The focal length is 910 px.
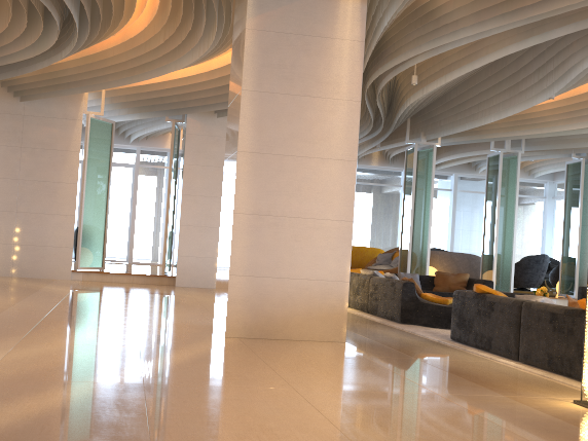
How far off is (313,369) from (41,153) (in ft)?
41.7

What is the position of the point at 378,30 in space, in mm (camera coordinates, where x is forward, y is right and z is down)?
(10860, 1013, -2269)

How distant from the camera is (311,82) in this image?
9.36 meters

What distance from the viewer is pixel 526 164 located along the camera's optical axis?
26.3m

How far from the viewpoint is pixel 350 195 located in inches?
371

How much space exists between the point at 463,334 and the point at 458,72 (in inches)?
178

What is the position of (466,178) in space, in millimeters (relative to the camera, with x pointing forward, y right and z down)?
(27849, 5282, -1292)

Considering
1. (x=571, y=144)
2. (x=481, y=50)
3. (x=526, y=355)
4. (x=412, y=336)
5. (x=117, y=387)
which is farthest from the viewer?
(x=571, y=144)

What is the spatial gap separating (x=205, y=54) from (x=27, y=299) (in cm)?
420

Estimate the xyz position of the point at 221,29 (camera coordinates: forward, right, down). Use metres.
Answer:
(11.69, -0.93, -2.45)

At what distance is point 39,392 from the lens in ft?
17.6

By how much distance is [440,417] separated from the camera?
5331 millimetres

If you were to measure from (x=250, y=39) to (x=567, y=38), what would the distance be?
4605 mm

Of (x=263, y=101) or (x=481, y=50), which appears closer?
(x=263, y=101)

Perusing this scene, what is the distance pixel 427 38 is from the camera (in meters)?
11.2

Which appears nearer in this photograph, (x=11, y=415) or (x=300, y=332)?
(x=11, y=415)

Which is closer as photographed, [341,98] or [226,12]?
[341,98]

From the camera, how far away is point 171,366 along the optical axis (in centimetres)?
681

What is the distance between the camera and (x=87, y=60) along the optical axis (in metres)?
15.5

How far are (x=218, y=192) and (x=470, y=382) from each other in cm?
1234

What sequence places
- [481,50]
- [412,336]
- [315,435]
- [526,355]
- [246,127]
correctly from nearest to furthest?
[315,435] < [526,355] < [246,127] < [412,336] < [481,50]

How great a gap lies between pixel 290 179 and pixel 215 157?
965cm

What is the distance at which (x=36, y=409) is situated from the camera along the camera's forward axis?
4.84 meters
